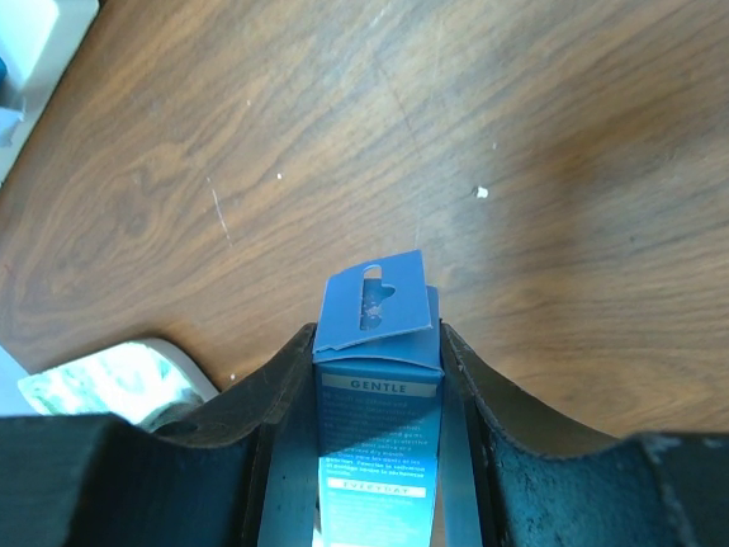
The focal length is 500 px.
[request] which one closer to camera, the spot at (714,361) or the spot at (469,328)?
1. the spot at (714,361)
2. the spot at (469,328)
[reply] 1
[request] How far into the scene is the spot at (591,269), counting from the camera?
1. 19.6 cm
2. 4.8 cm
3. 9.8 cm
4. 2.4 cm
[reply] 1
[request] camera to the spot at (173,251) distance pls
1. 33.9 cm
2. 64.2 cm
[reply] 1
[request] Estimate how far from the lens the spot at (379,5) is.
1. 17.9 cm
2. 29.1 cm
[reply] 1
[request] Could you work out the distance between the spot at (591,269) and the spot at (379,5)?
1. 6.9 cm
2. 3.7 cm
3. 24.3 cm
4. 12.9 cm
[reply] 4
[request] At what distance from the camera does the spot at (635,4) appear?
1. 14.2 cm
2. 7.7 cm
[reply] 1
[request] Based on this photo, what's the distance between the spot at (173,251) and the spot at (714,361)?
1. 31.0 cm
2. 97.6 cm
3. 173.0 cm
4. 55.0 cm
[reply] 1
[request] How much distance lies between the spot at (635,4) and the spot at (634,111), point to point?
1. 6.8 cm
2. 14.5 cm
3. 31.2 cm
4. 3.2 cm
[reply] 4
